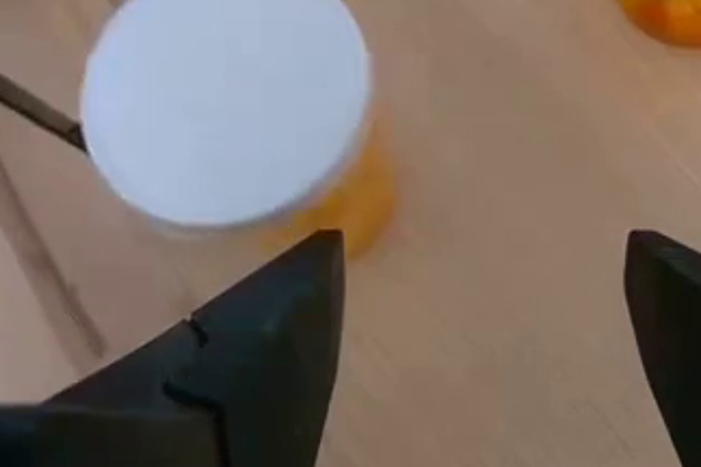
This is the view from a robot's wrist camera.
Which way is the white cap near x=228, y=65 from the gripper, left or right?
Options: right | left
left
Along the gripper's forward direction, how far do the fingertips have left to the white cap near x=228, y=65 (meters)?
0.010 m
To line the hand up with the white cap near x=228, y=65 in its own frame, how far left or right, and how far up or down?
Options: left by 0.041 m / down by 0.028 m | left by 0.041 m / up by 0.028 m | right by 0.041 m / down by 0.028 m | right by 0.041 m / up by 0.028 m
left by 0.041 m / up by 0.028 m
